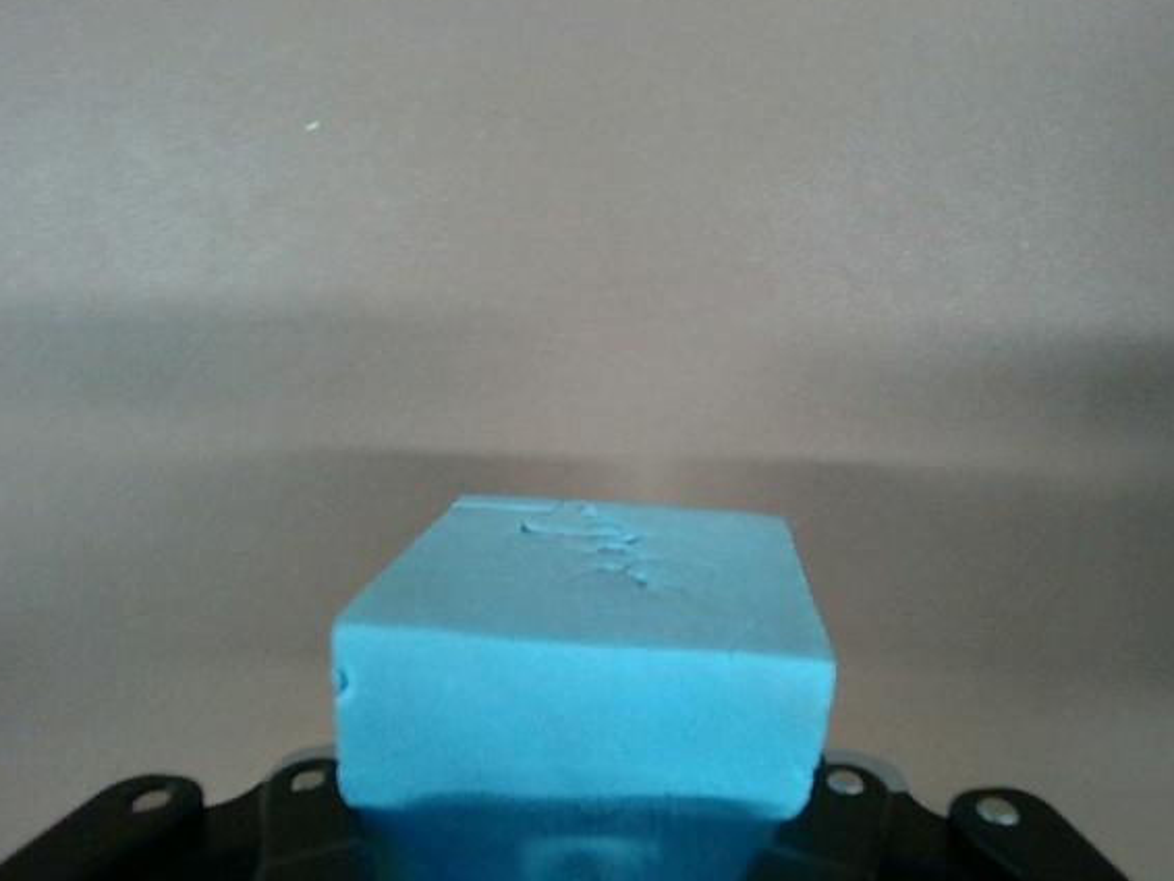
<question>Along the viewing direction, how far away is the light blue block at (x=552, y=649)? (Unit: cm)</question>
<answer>roughly 9.8 cm</answer>
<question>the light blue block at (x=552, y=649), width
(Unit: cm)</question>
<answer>roughly 6.2 cm</answer>
